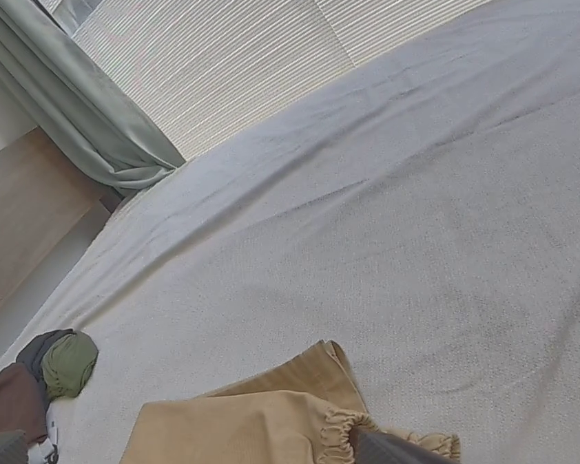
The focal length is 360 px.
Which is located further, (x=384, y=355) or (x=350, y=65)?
(x=350, y=65)

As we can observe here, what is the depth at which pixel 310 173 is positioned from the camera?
0.58 meters

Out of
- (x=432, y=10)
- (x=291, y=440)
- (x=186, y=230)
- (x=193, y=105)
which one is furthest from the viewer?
(x=193, y=105)

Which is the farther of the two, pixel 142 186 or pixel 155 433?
pixel 142 186

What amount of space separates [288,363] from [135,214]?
971 millimetres

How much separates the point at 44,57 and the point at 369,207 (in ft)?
4.09

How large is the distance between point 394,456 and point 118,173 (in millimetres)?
1364

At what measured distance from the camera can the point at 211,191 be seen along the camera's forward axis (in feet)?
2.66

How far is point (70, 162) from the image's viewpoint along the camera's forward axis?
4.010 feet

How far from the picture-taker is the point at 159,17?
1.08 metres

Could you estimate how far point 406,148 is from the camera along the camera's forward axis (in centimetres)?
48.4

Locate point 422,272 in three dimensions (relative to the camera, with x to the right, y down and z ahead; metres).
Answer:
(0.113, 0.033, 0.304)

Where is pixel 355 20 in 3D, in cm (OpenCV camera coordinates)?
(23.4, -66.5, 107.7)

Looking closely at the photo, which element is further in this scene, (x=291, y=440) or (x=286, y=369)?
(x=286, y=369)

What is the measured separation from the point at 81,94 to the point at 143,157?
333 millimetres

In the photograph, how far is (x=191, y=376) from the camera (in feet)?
1.13

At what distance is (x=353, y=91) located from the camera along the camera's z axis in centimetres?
84.2

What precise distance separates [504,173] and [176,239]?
0.55 meters

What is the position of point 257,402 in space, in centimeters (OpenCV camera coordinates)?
(-1.8, 12.0, 23.7)

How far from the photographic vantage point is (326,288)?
0.35 meters

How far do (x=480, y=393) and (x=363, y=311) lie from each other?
0.12 meters

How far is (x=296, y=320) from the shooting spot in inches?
13.22

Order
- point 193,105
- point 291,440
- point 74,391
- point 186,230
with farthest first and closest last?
1. point 193,105
2. point 186,230
3. point 74,391
4. point 291,440
